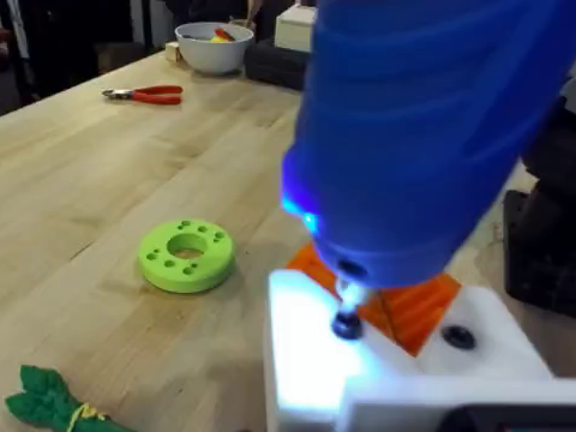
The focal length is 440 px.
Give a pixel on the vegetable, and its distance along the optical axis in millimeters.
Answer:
[60, 402], 269 millimeters

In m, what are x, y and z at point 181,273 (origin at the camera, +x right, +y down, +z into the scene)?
(-0.093, 0.050, 0.374)

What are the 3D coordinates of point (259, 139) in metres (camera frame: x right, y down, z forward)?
(-0.042, -0.112, 0.642)

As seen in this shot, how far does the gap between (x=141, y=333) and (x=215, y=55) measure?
0.611 meters

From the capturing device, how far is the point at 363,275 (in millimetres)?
121

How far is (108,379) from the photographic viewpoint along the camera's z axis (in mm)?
305

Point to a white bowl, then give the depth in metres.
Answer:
(214, 46), 0.793 metres

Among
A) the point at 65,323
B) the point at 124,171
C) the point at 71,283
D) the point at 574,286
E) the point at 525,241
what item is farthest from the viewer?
the point at 124,171

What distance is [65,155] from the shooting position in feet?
1.817

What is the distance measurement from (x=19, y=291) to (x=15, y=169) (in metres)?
0.220

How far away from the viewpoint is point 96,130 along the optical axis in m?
0.620

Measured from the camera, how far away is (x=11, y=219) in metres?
0.437

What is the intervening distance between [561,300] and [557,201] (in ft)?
0.306

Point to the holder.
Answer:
(468,360)

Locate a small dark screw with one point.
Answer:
[346,324]

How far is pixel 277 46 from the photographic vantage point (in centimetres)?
83.1

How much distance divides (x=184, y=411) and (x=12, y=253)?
0.237 metres

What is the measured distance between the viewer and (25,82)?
8.327 ft

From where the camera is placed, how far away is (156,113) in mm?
687

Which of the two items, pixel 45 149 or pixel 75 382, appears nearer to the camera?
pixel 75 382

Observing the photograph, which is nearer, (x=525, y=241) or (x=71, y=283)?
(x=71, y=283)
